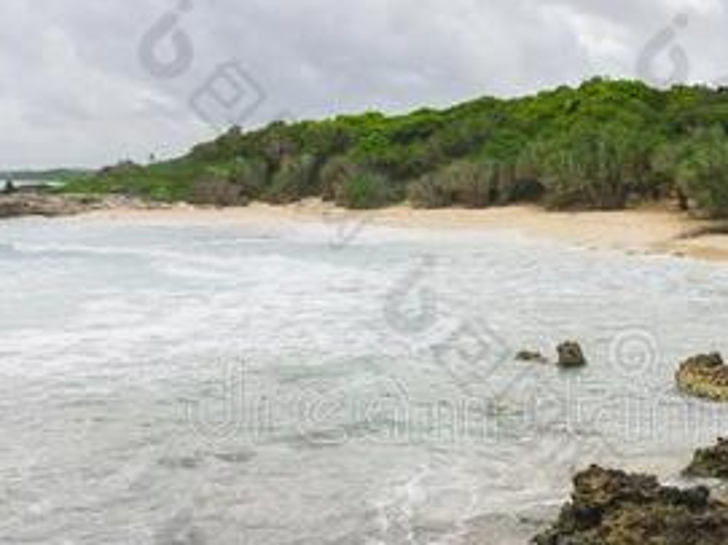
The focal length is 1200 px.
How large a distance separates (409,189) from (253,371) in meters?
52.5

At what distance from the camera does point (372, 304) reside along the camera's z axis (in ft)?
103

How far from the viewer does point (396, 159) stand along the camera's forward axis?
254ft

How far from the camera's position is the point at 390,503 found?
12.9 metres

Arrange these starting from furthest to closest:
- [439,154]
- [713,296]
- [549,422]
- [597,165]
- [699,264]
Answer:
[439,154] → [597,165] → [699,264] → [713,296] → [549,422]

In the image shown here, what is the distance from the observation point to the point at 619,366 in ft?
67.9

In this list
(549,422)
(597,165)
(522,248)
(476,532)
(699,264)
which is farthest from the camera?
(597,165)

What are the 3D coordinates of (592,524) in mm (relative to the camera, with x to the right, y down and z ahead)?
(2168, 2402, 11156)

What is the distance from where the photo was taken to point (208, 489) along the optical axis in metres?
13.6

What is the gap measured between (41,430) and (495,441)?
242 inches

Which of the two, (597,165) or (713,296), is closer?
(713,296)

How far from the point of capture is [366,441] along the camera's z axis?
15.7 metres

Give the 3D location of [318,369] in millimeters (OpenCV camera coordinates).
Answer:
(-793, 1716, 21369)

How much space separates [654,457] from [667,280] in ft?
69.9

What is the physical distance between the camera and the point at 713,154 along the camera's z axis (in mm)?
46385

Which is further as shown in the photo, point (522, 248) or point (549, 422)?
point (522, 248)

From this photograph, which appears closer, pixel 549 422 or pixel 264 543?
pixel 264 543

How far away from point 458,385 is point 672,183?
36.5 m

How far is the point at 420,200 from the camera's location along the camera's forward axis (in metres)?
71.9

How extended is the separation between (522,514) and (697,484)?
210cm

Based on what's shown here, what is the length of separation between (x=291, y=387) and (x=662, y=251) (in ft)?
89.3

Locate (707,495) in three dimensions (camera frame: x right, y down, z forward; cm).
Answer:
(340, 220, 1151)

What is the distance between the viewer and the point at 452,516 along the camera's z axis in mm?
12240
